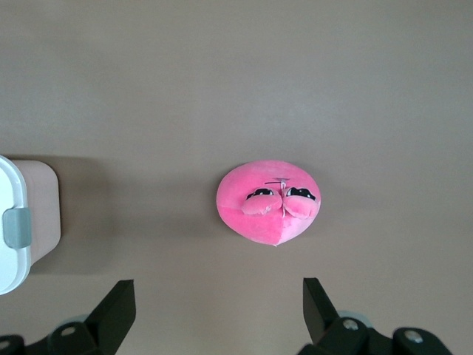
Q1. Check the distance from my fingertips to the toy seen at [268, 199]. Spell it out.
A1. twenty-five centimetres

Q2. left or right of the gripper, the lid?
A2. left

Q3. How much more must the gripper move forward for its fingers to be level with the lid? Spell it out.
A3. twenty-eight centimetres

